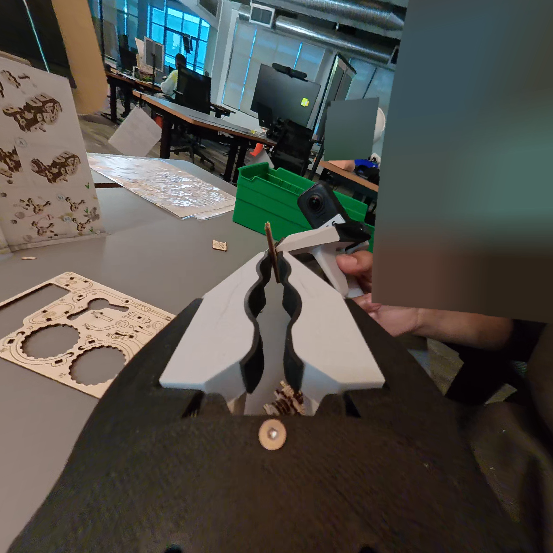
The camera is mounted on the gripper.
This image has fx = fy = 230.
how far is the green bin at pixel (266, 197) from the upright instruction sheet at pixel (41, 155) in real life
Use a full sentence.
Answer:
The estimated distance from the green bin at pixel (266, 197) to the upright instruction sheet at pixel (41, 155) is 0.293 metres.
how much behind the small dark wooden assembly at pixel (284, 400) is the green bin at pixel (266, 197)
Use a full sentence.
Answer:
The green bin at pixel (266, 197) sits deeper in the scene than the small dark wooden assembly at pixel (284, 400), by 0.276 metres.
Which is more close to camera, the cut-out wooden sheet at pixel (75, 332) or the loose chip at pixel (220, 245)? Use a full sentence.
Answer:
Of the loose chip at pixel (220, 245) and the cut-out wooden sheet at pixel (75, 332), the one nearer the lens is the cut-out wooden sheet.
Estimate the camera's range to point (92, 386). Use a full sentence.
Answer:
From the viewpoint of this photo, point (92, 386) is 0.162 metres away.
